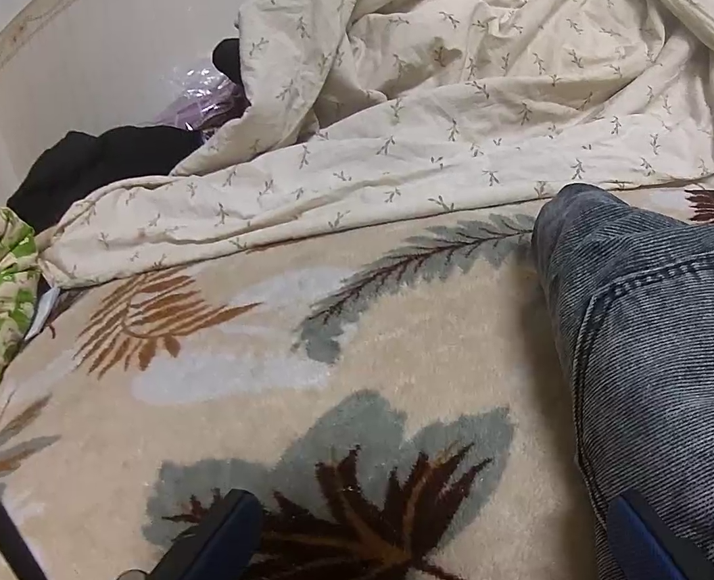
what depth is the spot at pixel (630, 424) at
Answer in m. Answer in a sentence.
The distance between the lens and the spot at pixel (630, 424) is 0.096 metres.
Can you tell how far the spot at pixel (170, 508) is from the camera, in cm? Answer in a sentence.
The spot at pixel (170, 508) appears at a camera distance of 14.8 centimetres.
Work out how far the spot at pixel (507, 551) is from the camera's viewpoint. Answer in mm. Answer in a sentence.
The spot at pixel (507, 551) sits 109 millimetres from the camera.
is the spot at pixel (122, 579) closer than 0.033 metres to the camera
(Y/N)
N
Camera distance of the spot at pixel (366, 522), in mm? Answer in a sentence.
The spot at pixel (366, 522) has a depth from the camera of 130 millimetres.
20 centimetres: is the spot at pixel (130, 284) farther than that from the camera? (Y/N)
Y
